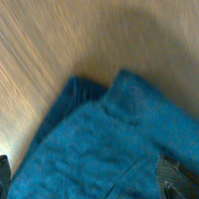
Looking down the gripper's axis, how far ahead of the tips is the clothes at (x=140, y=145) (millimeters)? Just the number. 105
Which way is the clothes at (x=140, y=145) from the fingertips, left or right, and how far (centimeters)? 6.9 to the right
